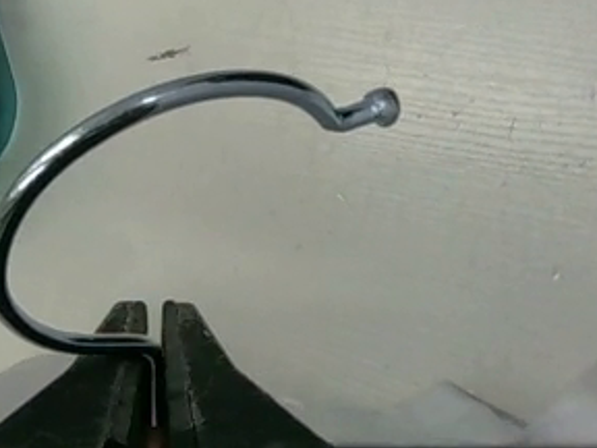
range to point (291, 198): 455 mm
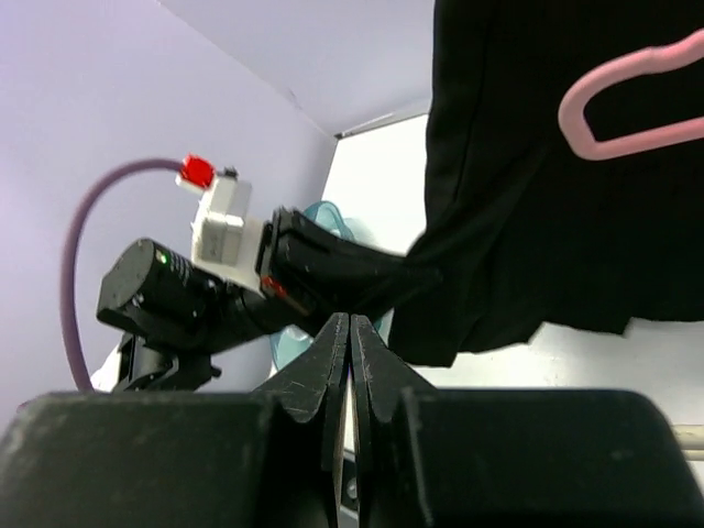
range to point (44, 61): 723 mm
